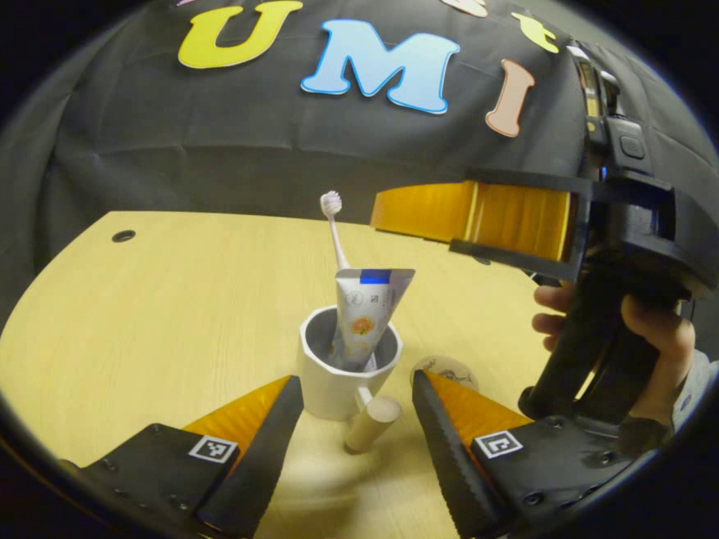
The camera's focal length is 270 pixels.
When you look at this photo, can you tell me which of the two, the spot at pixel (x=253, y=372) or the spot at pixel (x=467, y=415), is positioned farther away from the camera that took it? -> the spot at pixel (x=253, y=372)
Tell me how far it is between the spot at pixel (x=424, y=346) and the spot at pixel (x=467, y=415). -> 276 mm
Is the distance from the camera to the spot at pixel (x=464, y=269) greater than the distance to the spot at pixel (x=289, y=330)? -> yes
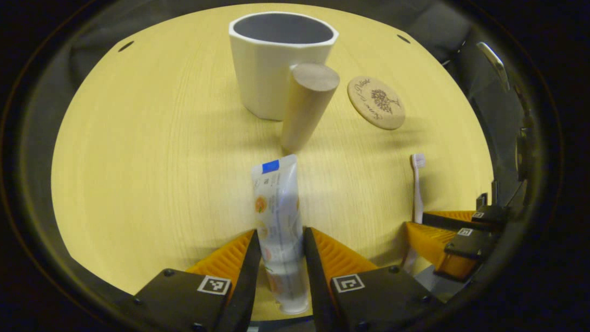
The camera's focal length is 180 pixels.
Tell me how far it is between the spot at pixel (x=174, y=234) and the spot at pixel (x=266, y=288). -> 110 mm
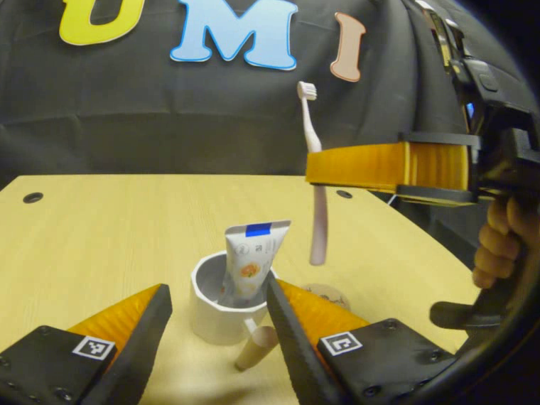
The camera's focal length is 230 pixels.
Tell me how far it is between the spot at pixel (x=374, y=305) and the spot at pixel (x=364, y=308). -> 23 mm
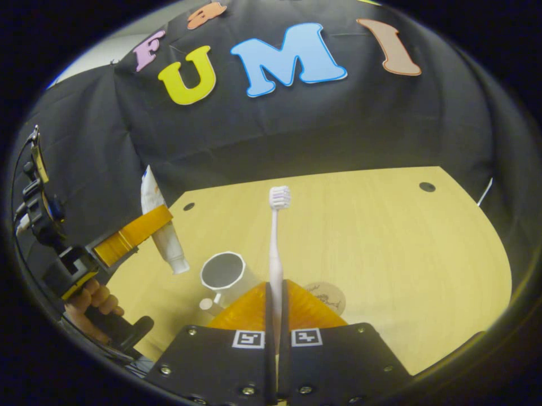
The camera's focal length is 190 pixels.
Tell me how far it is between the round coaster near (x=328, y=296) and the white cup near (x=223, y=272). -> 168 mm
